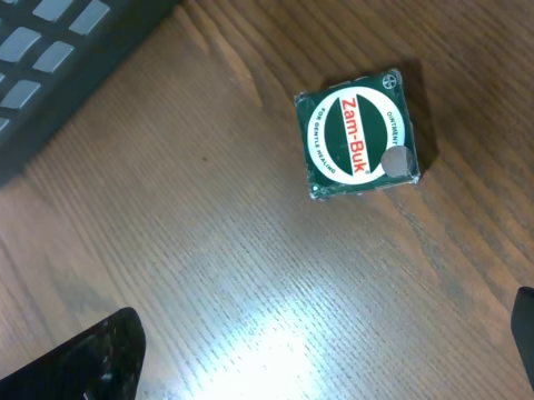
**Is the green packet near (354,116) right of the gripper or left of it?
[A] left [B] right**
B

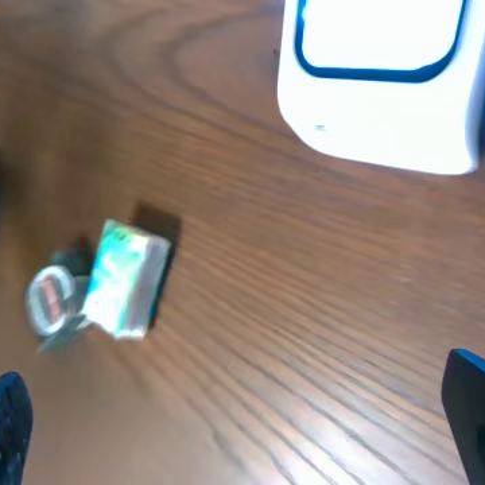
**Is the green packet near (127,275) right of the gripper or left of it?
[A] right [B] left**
B

